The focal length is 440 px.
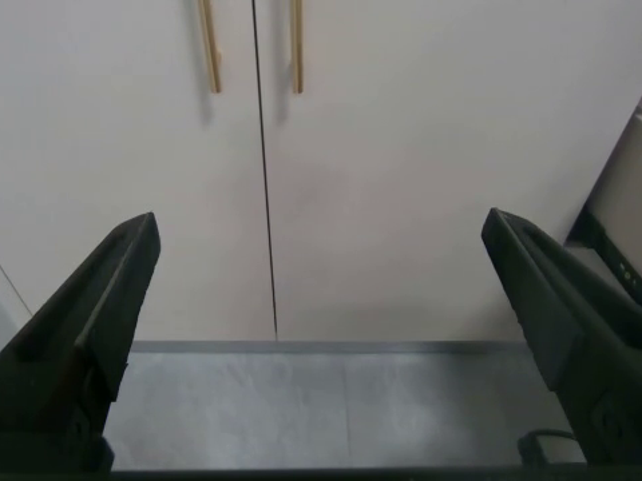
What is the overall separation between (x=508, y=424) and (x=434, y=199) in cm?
46.0

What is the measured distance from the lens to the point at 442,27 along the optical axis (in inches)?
16.16

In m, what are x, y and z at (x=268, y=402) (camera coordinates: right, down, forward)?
(-0.095, 0.289, 0.764)

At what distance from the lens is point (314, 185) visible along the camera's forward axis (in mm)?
519

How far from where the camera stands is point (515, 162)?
0.519m

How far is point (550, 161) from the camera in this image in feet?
1.709

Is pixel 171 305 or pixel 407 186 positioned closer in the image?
pixel 407 186

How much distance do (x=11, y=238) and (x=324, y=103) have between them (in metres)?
0.431

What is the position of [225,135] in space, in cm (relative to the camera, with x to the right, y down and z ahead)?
(-10.4, -11.3, 46.5)

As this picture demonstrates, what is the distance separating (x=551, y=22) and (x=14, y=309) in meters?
0.765

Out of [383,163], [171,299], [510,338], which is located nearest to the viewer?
[383,163]

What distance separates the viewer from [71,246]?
0.548 meters

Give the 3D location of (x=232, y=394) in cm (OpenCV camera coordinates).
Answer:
(-16.1, 27.8, 77.0)

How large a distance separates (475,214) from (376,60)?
24.4 centimetres

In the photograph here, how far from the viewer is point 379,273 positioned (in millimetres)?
629

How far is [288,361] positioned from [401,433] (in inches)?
9.33

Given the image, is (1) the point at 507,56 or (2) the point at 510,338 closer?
(1) the point at 507,56

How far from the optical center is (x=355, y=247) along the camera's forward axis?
0.593m

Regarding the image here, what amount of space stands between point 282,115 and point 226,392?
531 millimetres

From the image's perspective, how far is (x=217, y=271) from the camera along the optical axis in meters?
0.606

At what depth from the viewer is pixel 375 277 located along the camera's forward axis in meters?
0.635

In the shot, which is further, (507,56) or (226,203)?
(226,203)

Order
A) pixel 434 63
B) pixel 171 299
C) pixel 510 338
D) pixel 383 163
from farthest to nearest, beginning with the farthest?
pixel 510 338 → pixel 171 299 → pixel 383 163 → pixel 434 63
